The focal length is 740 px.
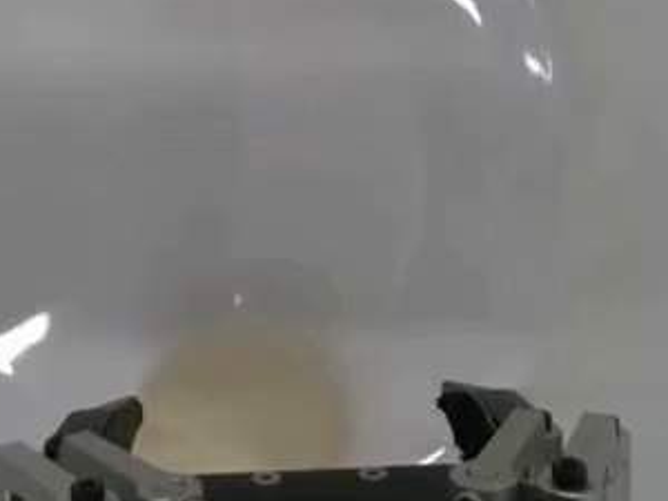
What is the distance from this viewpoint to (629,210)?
340mm

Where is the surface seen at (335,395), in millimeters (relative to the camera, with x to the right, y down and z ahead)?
(-1, 58, 297)

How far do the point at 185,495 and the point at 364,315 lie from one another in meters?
0.165

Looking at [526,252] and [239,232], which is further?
[526,252]

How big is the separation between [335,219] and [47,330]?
118 millimetres

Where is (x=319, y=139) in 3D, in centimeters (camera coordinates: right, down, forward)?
(-0.7, -4.4, 29.0)

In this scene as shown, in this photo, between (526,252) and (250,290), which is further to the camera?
(526,252)

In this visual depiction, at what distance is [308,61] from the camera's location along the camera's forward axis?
0.939 feet

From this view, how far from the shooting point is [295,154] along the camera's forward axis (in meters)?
0.288

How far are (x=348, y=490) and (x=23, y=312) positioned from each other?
157 mm

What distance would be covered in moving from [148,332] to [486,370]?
143 mm

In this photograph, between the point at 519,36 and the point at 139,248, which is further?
the point at 519,36

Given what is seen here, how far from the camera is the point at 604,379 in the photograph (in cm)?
33.9

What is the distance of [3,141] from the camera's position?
251 mm

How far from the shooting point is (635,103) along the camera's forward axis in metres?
0.338

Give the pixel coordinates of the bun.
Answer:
(239, 397)

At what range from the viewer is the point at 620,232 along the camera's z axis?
0.338 m

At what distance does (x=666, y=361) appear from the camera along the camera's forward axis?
0.350m
